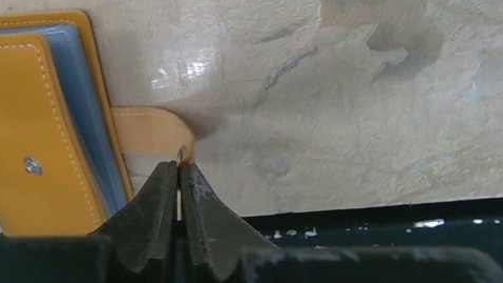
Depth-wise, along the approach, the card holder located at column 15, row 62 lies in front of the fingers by three centimetres.
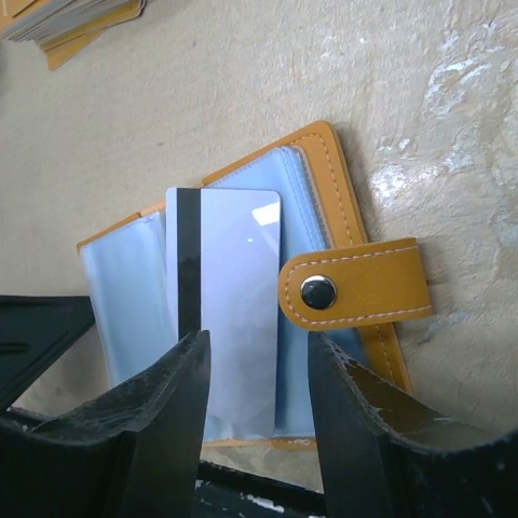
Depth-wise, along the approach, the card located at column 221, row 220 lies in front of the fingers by four centimetres.
